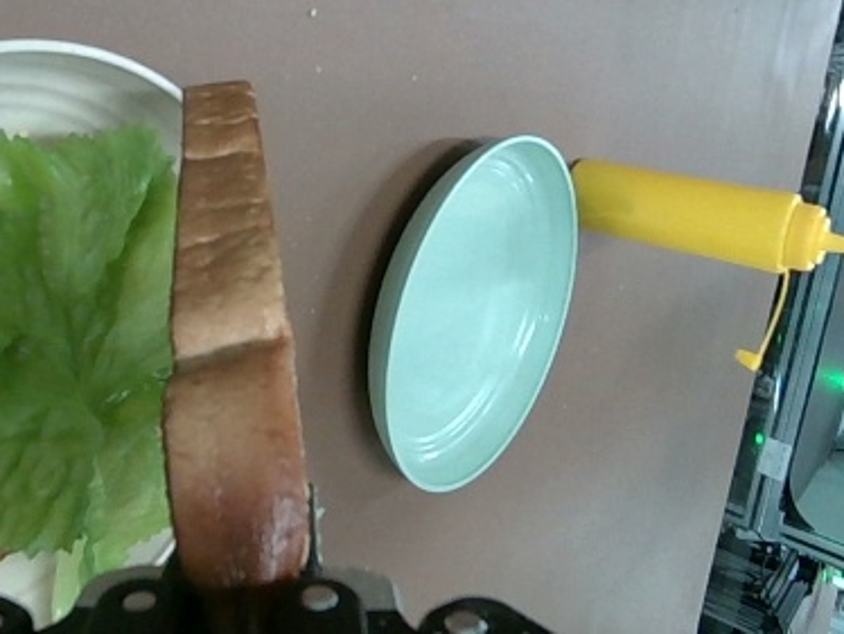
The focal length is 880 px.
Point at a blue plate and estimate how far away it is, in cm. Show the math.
Location: (472, 303)
Endpoints: (422, 489), (518, 138)
Span in the image = √((518 − 422)² + (489 − 138)²) = 364 px
Physical span ≈ 19.9 cm
Distance from the camera = focal length × physical span ÷ span in the image = 880 × 19.9 ÷ 364 = 48.1 cm
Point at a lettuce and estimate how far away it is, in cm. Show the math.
Location: (7, 328)
Endpoints: (1, 545), (10, 139)
Span in the image = √((10 − 1)² + (545 − 139)²) = 406 px
Physical span ≈ 11.3 cm
Distance from the camera = focal length × physical span ÷ span in the image = 880 × 11.3 ÷ 406 = 24.5 cm
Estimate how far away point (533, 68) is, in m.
0.526
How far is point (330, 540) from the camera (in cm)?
45.5
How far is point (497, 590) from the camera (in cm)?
65.3
